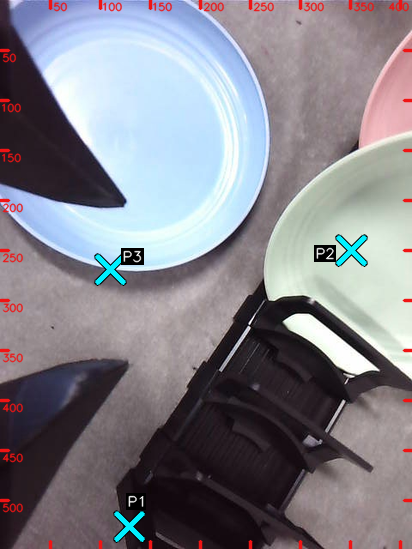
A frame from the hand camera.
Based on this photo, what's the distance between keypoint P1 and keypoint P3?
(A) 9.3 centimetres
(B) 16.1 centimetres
(B) 16.1 centimetres
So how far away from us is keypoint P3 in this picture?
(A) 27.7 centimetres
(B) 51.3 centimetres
(A) 27.7 centimetres
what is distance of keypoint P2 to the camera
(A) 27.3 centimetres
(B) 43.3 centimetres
(A) 27.3 centimetres
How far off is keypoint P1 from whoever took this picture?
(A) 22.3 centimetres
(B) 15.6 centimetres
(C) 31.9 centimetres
(A) 22.3 centimetres
